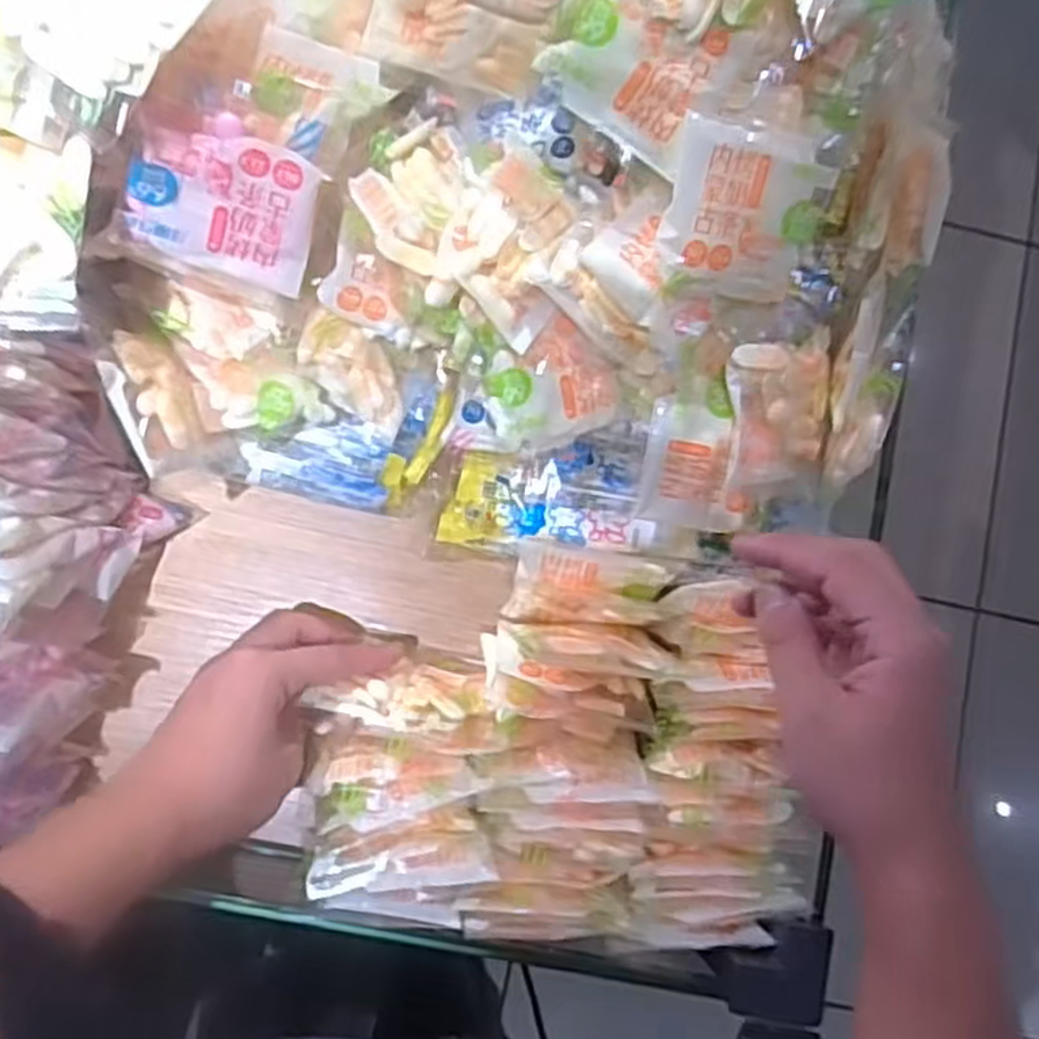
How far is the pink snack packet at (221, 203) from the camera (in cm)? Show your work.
Edge pixels: (126, 170), (312, 232)
Physical size: about 8.8 cm
Apparent size = sqrt((312 - 126)^2 + (232 - 170)^2) = 196 px
Focal length: about 950 px
Depth = focal length * physical size / apparent size = 950 * 8.8 / 196 = 42.7 cm
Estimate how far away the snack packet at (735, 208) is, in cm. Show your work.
Edge pixels: (766, 125), (727, 298)
Physical size: about 8.5 cm
Apparent size = sqrt((766 - 727)^2 + (298 - 125)^2) = 177 px
Depth = focal length * physical size / apparent size = 950 * 8.5 / 177 = 45.6 cm
